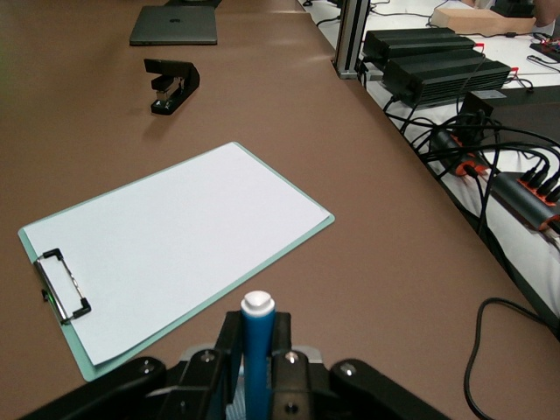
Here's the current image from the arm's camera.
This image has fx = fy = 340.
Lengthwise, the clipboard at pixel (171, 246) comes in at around 0.31 m.
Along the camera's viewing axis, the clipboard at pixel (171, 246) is 0.38 m out.
